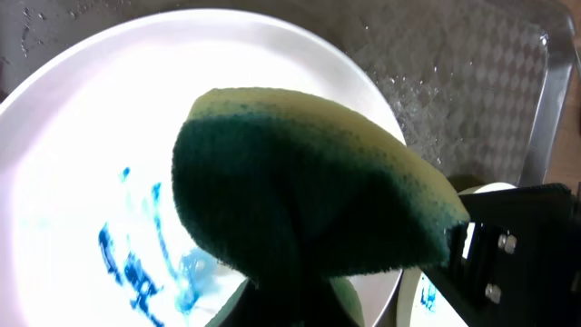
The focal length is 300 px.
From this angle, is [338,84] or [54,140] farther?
[338,84]

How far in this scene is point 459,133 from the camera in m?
0.229

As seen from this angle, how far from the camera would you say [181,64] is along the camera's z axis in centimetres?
12.4

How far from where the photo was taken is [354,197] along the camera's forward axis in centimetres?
6.6

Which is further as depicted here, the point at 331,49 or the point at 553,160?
the point at 553,160

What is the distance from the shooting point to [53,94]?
0.105 meters

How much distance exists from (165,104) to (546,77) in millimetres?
333

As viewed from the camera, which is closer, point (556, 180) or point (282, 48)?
point (282, 48)

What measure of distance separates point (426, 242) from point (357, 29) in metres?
0.137

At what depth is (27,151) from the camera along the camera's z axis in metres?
0.105

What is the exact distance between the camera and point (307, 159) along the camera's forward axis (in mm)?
65

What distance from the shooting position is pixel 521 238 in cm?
10.9

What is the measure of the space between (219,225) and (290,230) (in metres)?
0.016

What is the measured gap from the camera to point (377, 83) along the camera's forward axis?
18.1cm

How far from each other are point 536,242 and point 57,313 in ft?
0.622

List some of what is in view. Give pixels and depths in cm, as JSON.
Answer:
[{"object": "sponge", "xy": [309, 200], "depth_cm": 6.6}, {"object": "marked plate", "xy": [83, 163], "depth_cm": 11.5}]

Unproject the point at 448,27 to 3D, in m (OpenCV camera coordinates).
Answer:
(0.107, -0.093, 0.199)

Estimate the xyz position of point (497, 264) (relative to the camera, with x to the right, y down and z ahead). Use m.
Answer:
(0.083, 0.040, 0.117)
